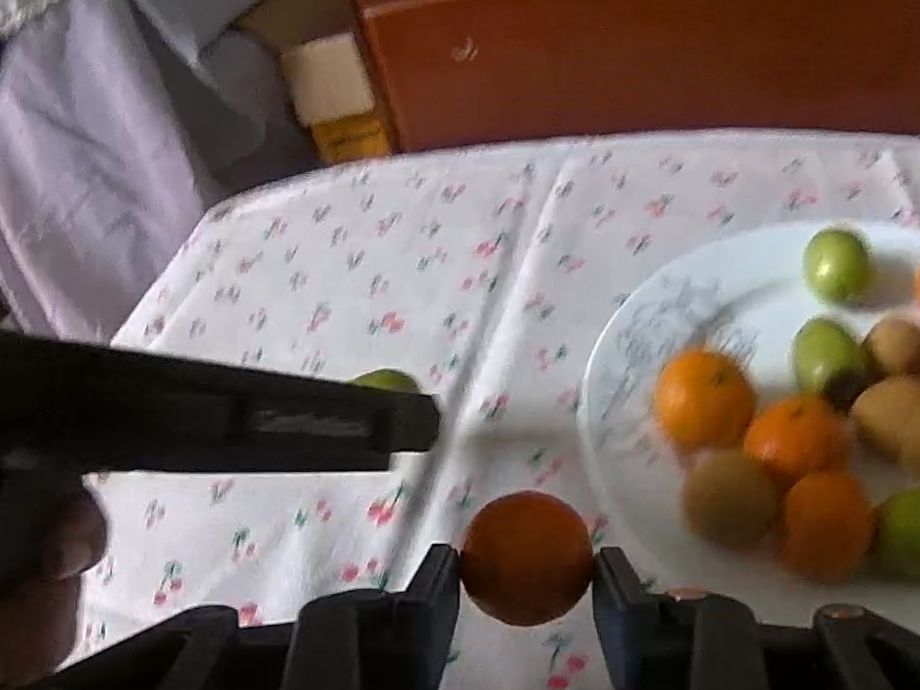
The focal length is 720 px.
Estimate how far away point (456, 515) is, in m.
0.245
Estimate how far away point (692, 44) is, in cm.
35.2
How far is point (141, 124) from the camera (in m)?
0.516
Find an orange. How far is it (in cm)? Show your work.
Pixel: (705, 401)
Edge pixels: (652, 399), (755, 399)
Apparent size = 755 - 652 = 103 px
Actual size ≈ 3.4 cm
Distance from the camera = focal length · actual size / apparent size = 720 · 3.4 / 103 = 23.8 cm
